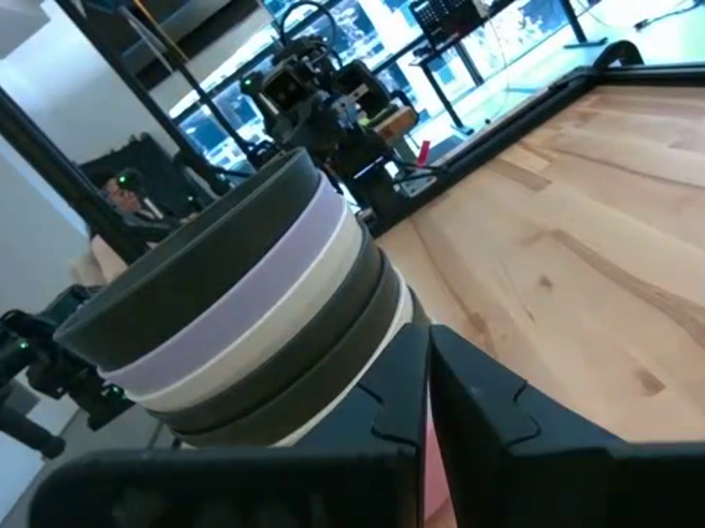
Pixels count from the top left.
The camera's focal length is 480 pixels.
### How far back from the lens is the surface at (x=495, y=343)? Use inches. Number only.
14.6

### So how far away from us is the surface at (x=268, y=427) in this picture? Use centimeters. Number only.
20.6

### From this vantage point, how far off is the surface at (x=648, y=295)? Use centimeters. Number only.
30.7

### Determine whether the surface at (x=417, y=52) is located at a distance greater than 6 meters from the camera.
Nope

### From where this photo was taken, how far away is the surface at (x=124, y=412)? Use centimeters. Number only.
85.7

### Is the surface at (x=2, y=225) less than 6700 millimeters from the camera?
Yep

